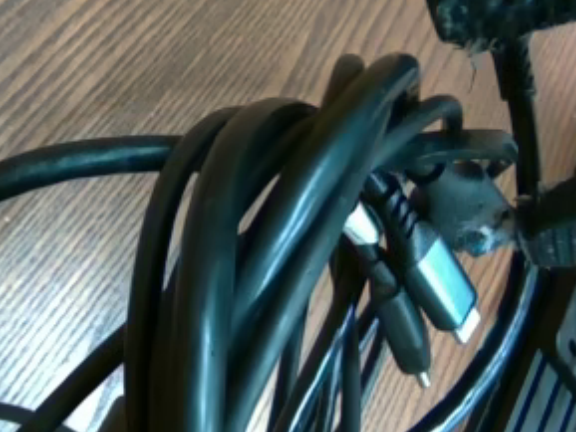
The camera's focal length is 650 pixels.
From the camera's point of view, is the surface at (144, 78) or the surface at (260, 257) farther away?
Answer: surface at (144, 78)
From the camera's point of view, is the surface at (403, 10) or the surface at (327, 241) farther away?
Answer: surface at (403, 10)
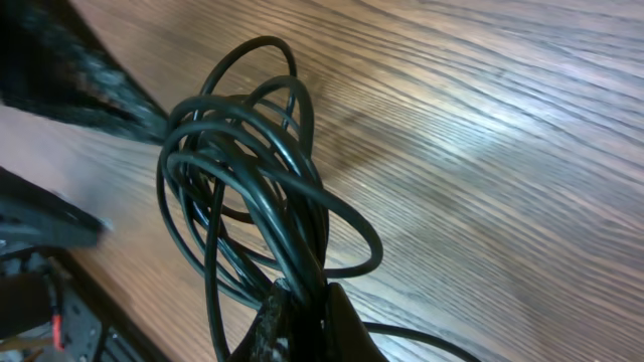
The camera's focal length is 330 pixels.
From the camera's point of view, is the surface at (123, 94) or the surface at (627, 215) farther away?
Answer: surface at (627, 215)
From the camera's point of view, is the surface at (440, 204) or the surface at (143, 269) farther away?
Answer: surface at (143, 269)
